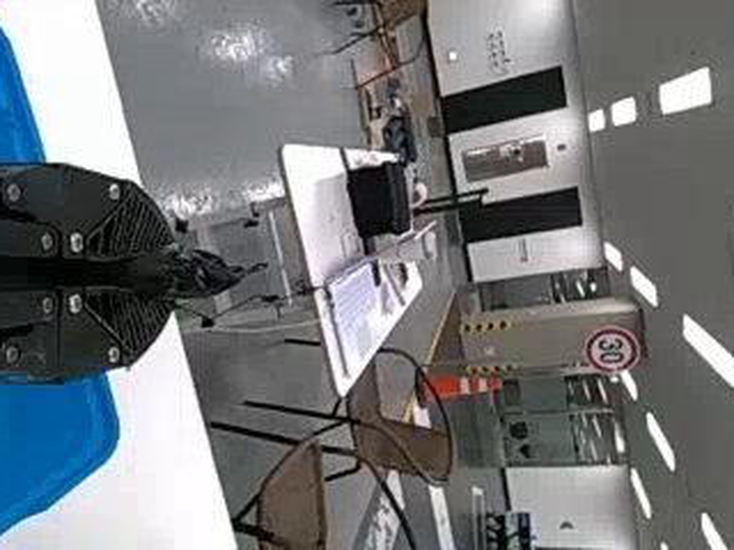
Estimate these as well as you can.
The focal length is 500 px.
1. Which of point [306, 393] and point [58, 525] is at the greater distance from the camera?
point [306, 393]
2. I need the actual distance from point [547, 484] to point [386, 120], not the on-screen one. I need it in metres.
7.39
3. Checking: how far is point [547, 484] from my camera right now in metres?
9.12
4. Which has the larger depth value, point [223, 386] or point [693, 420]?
point [693, 420]
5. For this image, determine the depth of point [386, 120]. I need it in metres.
4.97
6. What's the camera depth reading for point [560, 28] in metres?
7.95
